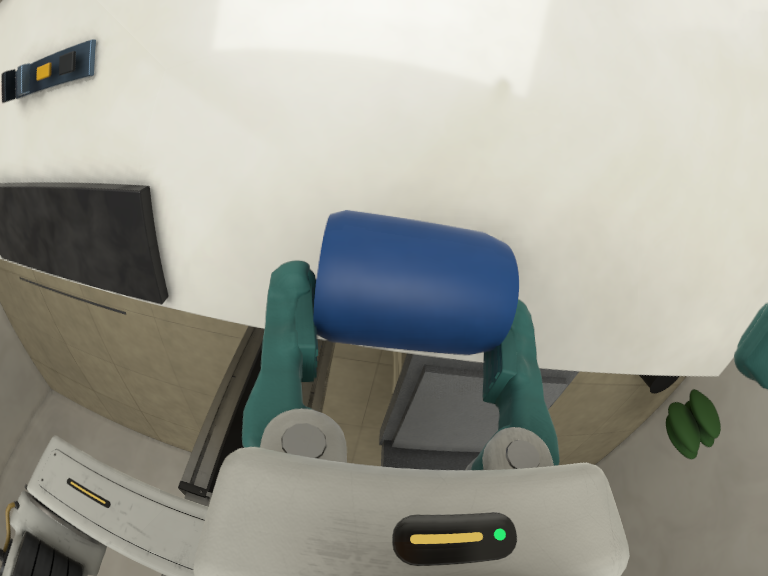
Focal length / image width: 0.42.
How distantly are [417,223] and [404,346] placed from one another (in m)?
0.04

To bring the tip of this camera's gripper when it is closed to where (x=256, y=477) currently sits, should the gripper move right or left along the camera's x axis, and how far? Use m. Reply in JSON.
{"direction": "left", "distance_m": 0.026}

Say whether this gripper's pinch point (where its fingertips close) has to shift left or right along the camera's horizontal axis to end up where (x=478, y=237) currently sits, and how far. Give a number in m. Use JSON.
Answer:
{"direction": "right", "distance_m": 0.022}

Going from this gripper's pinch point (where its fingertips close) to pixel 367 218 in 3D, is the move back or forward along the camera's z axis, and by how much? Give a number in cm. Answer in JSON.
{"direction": "back", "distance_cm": 2.7}

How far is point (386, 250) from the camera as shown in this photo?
0.09 meters

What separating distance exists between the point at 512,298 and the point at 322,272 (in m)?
0.06

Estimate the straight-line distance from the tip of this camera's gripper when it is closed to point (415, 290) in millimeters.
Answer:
35

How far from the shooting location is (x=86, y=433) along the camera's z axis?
2.03 m

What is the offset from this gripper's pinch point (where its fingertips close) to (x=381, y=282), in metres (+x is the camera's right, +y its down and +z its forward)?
(-0.008, -0.007, -0.036)

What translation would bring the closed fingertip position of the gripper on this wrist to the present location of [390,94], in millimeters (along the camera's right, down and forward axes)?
(-3, -152, 93)

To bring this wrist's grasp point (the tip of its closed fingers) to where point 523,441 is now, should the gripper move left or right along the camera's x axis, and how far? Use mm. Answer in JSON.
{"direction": "right", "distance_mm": 26}

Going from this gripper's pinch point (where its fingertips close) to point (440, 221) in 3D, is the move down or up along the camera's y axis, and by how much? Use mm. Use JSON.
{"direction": "up", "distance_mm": 63}

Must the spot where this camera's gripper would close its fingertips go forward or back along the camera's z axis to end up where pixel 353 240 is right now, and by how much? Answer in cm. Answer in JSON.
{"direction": "back", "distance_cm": 3.5}

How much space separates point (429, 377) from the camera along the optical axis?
75.9 centimetres

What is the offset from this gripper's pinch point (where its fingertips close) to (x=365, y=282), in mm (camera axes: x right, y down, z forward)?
(-13, -7, -36)

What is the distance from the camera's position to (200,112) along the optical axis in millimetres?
218

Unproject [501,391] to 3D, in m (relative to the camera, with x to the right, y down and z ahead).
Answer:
(0.037, 0.033, 0.094)

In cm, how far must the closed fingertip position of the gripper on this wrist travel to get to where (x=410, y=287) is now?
3.6

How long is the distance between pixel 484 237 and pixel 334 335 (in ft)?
0.18

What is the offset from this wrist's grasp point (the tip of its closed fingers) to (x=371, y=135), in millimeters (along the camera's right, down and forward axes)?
(-17, -125, 112)
